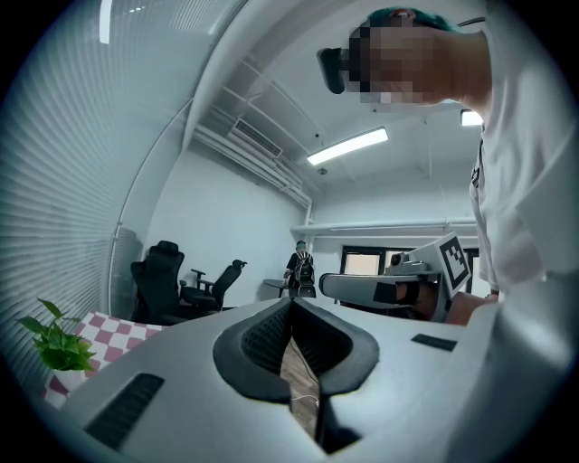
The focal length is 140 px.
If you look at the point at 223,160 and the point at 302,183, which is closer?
the point at 223,160

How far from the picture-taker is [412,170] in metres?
2.189

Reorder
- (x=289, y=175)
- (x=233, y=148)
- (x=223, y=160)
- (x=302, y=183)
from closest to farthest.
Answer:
(x=233, y=148)
(x=223, y=160)
(x=289, y=175)
(x=302, y=183)

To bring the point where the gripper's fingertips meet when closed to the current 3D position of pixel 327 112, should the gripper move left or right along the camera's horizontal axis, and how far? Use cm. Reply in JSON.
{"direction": "right", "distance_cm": 60.6}

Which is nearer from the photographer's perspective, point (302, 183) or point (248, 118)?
point (248, 118)

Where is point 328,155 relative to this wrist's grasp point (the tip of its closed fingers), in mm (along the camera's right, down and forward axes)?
(588, -1244, 1815)

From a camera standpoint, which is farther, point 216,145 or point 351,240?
point 351,240

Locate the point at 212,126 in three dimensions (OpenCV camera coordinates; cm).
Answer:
(-139.8, -187.5, 186.7)

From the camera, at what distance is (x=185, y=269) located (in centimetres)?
190.3

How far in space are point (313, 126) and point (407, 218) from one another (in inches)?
95.51

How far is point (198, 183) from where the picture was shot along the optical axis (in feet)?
6.788

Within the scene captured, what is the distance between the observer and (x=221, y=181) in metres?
2.372

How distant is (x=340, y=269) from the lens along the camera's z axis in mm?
3065

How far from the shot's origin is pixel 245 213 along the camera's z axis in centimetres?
274.4

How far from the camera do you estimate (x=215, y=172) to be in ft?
7.512

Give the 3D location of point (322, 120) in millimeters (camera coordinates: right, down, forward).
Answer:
(554, -1925, 1954)

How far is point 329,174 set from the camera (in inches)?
124.93

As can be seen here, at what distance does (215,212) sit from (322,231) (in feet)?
7.667

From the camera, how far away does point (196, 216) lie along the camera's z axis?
2064mm

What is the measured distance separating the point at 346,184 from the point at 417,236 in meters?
2.005

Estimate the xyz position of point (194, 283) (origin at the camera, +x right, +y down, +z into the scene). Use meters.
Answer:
(-1.666, 0.916, 2.001)

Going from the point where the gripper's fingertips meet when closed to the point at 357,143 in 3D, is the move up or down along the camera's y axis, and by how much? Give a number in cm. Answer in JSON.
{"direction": "up", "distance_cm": 126.1}

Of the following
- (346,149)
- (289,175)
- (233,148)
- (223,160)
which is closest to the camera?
(346,149)

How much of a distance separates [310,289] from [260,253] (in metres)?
1.397

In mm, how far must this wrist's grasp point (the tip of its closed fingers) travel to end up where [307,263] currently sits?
2323

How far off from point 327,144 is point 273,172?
1218 mm

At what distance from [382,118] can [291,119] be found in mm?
1532
